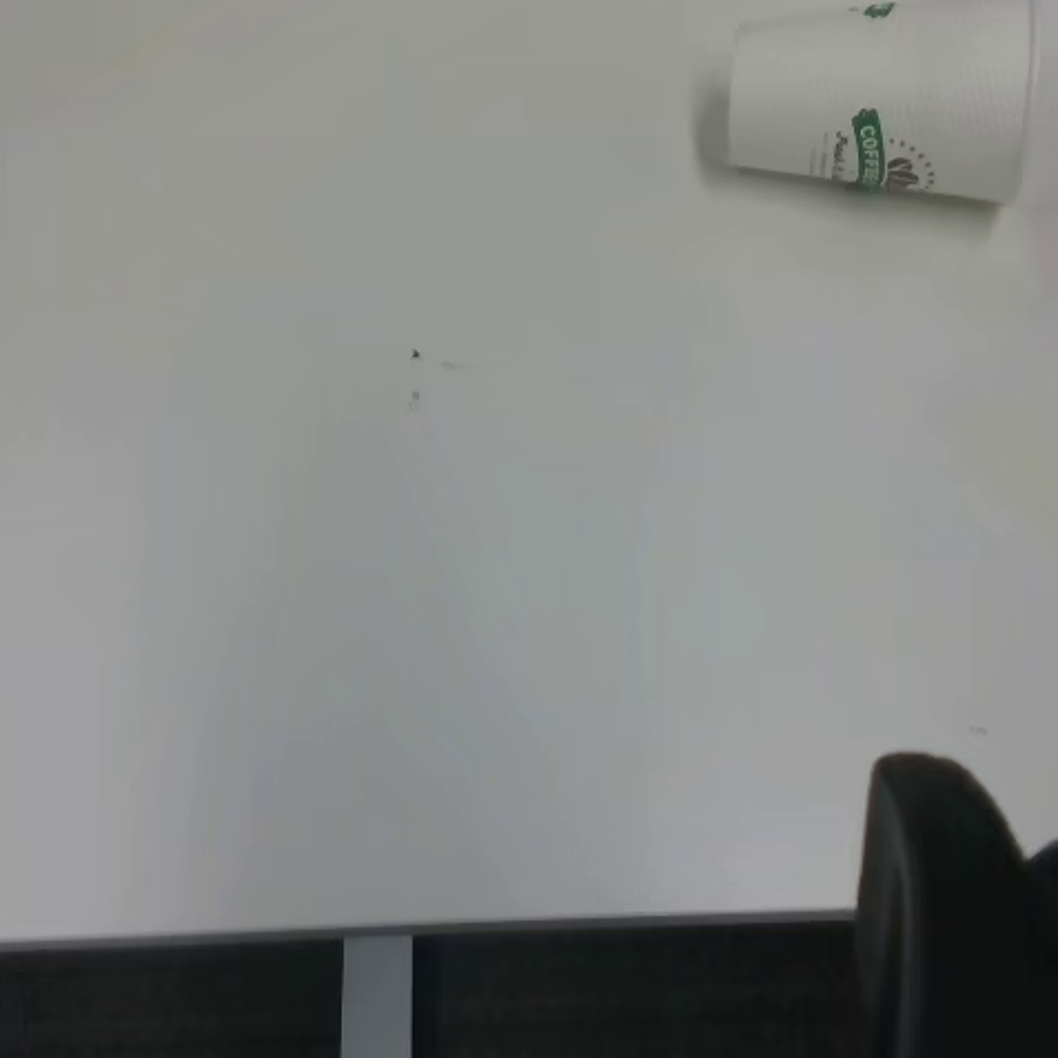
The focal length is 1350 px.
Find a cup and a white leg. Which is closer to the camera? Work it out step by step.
Cup: pixel (881, 100), depth ≈ 53.7 cm
White leg: pixel (375, 997), depth ≈ 109.2 cm
Comparison: 53.7 < 109.2
Closer to the camera: cup
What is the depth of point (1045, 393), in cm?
53.8
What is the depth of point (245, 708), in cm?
47.6
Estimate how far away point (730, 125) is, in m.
0.57
